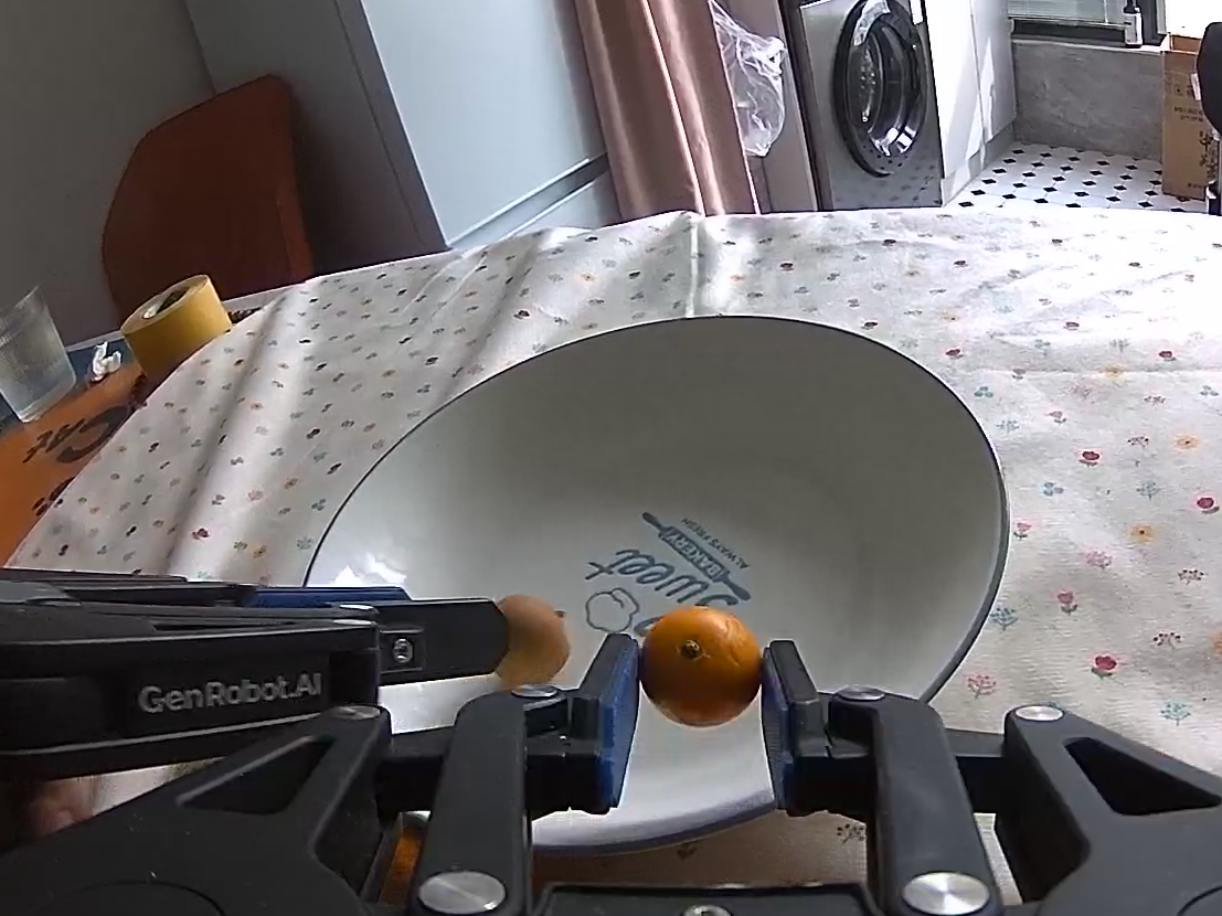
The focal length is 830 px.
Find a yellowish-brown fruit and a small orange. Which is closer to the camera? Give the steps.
Yellowish-brown fruit: at (538, 649), depth ≈ 19.9 cm
Small orange: at (703, 659), depth ≈ 13.4 cm
Compare the depths: 13.4 < 19.9
Closer to the camera: small orange
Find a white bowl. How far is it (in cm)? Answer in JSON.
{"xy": [789, 475], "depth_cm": 27.2}
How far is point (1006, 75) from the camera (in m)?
2.366
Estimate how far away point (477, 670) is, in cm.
18.1
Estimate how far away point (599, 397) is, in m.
0.305
